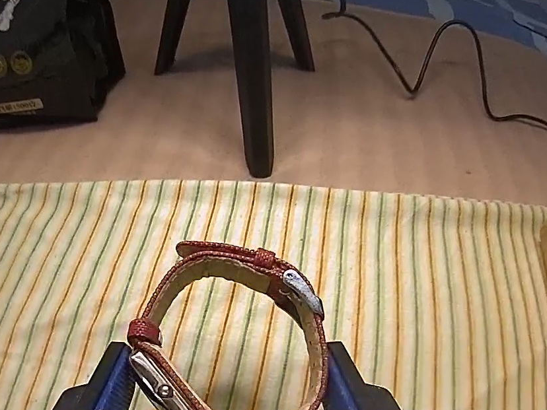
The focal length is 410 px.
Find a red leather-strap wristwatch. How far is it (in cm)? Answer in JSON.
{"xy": [258, 269], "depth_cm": 11.9}
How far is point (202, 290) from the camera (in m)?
0.18
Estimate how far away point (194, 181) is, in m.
0.21
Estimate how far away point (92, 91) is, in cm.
23.8
